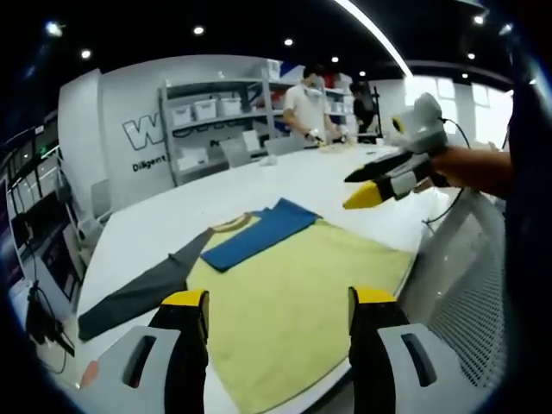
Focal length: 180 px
the surface at (164, 161) camera distance (metres) = 2.218
measured depth of the surface at (146, 309) (metres) = 0.223
the surface at (254, 184) camera depth (metres) = 0.825
the surface at (156, 114) camera distance (metres) = 1.937
estimated 3D distance, the surface at (394, 218) to the surface at (146, 309) (metres) = 0.589
